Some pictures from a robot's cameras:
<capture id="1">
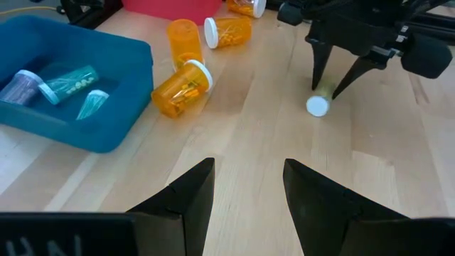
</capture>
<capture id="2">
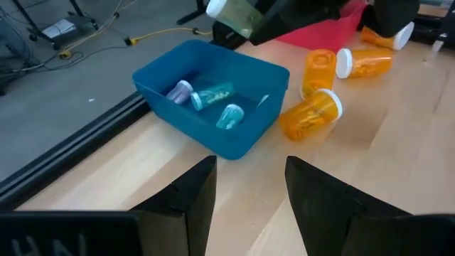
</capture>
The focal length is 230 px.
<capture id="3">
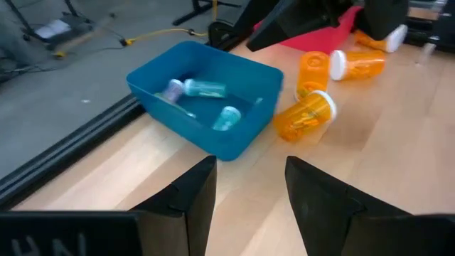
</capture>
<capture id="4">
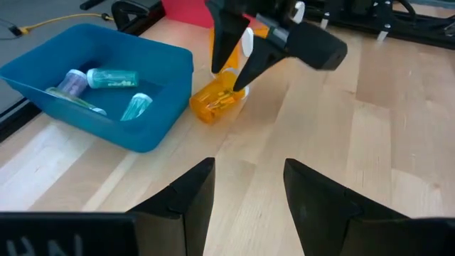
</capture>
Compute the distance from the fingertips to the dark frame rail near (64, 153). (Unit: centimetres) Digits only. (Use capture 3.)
29.4
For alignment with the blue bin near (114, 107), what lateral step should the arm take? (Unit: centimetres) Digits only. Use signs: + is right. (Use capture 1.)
-12.4
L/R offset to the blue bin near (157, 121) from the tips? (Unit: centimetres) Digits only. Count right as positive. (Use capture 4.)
-8.9
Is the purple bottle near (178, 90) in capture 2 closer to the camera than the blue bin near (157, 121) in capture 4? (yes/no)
no
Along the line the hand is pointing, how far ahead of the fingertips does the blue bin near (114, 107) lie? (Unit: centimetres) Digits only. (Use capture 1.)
12.2
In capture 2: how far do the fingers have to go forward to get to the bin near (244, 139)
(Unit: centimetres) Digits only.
14.7
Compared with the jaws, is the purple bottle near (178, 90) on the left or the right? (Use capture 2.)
left
